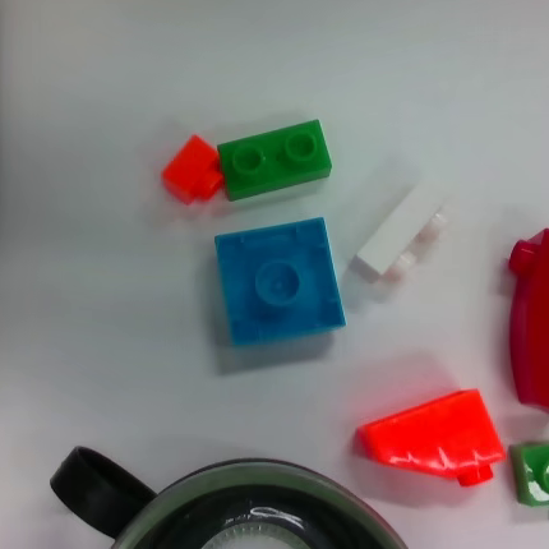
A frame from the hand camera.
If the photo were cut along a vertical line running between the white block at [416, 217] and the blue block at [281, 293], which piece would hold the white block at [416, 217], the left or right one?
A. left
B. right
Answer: B
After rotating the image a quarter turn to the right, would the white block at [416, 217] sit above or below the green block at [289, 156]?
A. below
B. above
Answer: A
